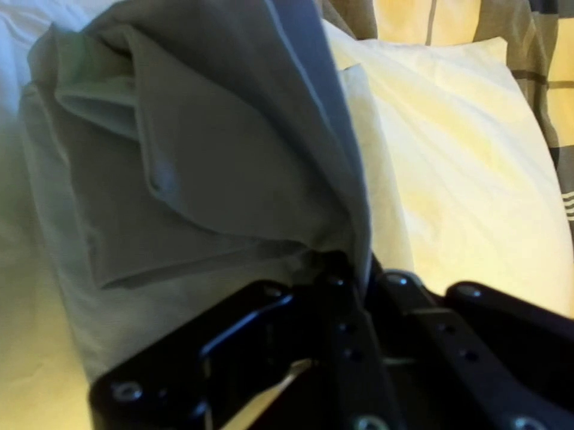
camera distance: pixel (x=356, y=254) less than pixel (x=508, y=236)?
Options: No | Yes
Yes

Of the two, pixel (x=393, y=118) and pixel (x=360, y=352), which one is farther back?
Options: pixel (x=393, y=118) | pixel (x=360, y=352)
pixel (x=393, y=118)

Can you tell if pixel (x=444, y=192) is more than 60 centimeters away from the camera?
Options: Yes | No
No

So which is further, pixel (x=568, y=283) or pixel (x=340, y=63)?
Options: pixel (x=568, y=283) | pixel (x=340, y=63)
pixel (x=568, y=283)

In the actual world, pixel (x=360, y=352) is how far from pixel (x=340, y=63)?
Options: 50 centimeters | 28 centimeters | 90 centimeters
28 centimeters

